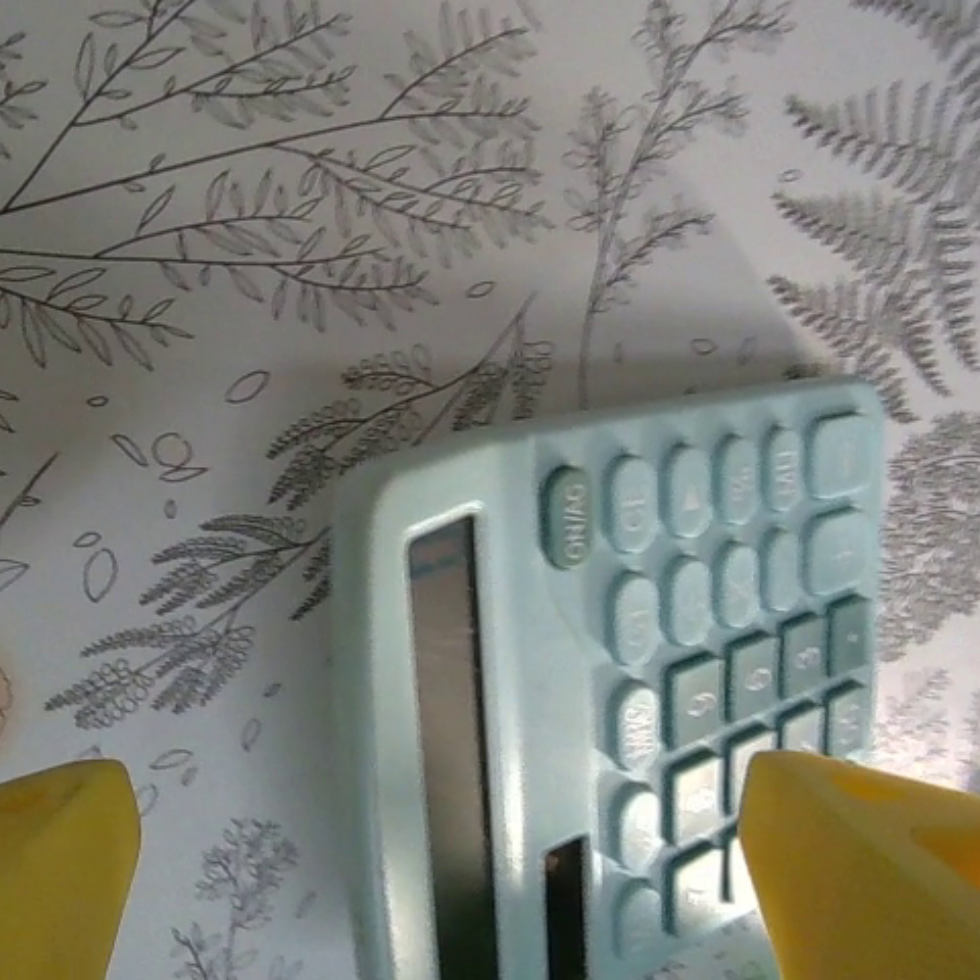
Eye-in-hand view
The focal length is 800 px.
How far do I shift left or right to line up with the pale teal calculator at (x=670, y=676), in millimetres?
46 millimetres right
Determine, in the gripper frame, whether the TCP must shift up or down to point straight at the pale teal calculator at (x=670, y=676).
down
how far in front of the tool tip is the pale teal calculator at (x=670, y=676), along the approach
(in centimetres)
5.4 centimetres
